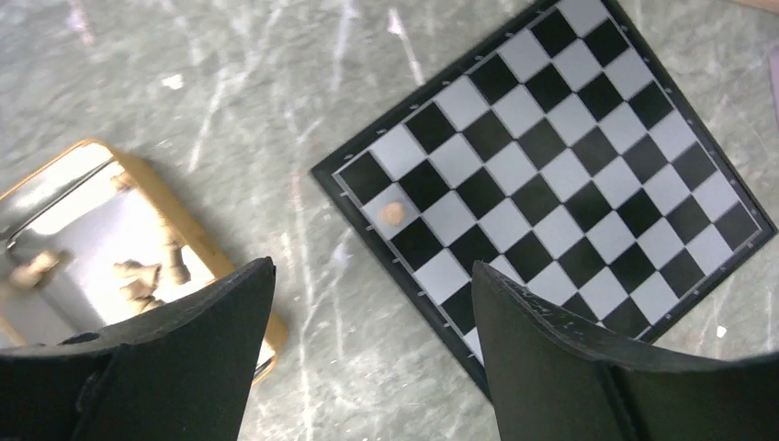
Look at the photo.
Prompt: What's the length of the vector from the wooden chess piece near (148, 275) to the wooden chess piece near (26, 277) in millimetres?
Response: 80 mm

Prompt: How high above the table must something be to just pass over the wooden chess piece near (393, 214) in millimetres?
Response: 17 mm

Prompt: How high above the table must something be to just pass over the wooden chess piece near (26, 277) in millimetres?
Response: 19 mm

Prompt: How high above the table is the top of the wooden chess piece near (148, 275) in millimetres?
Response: 18 mm

